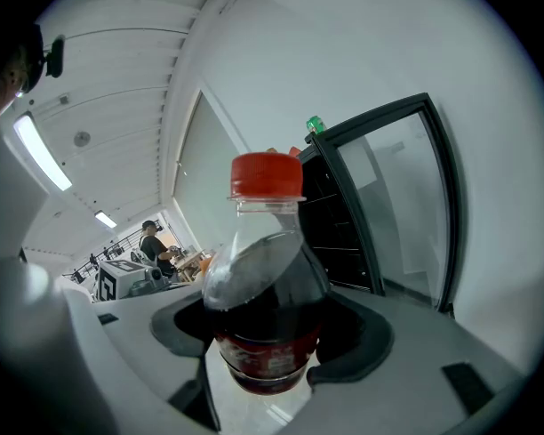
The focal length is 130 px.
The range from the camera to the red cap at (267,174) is 72 mm.
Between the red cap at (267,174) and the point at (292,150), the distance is 574 mm.
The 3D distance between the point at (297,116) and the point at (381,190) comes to 657 mm.
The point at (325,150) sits 278 mm from the camera.
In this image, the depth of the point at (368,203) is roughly 695 mm.
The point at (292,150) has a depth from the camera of 566 mm.
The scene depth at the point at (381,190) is 618 mm.
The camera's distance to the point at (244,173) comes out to 72 mm.
